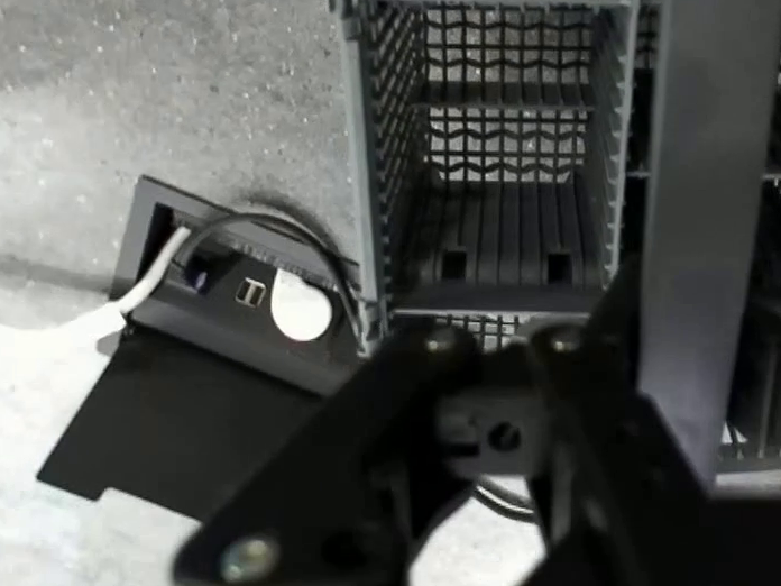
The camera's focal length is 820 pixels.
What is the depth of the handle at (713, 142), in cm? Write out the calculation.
Actual size ≈ 1.8 cm
Edge pixels: (652, 138), (766, 146)
Size in pixels = √((766 - 652)² + (146 - 138)²) = 114 px
Depth = focal length × actual size / size in pixels = 820 × 1.8 / 114 = 12.9 cm
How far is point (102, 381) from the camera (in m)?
0.498
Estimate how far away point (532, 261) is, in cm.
28.8
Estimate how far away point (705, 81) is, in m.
0.127
